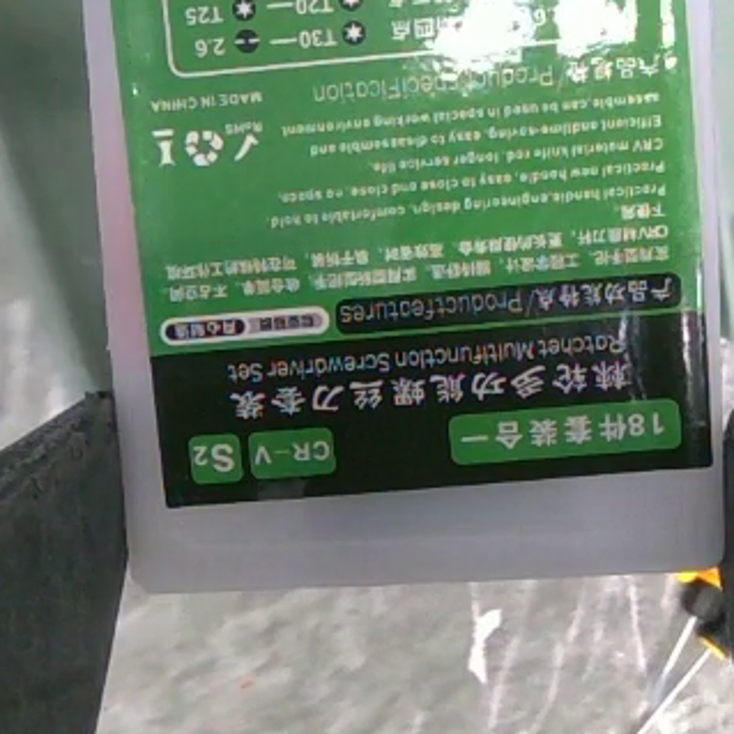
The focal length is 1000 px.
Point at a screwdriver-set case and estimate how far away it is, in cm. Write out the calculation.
Pixel: (403, 162)
Endpoints: (99, 209), (715, 178)
Apparent size = √((715 - 99)² + (209 - 178)²) = 617 px
Physical size ≈ 8.0 cm
Depth = focal length · physical size / apparent size = 1000 · 8.0 / 617 = 13.0 cm
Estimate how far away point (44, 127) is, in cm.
30.1
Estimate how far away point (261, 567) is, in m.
0.136
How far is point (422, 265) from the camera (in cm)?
12.7
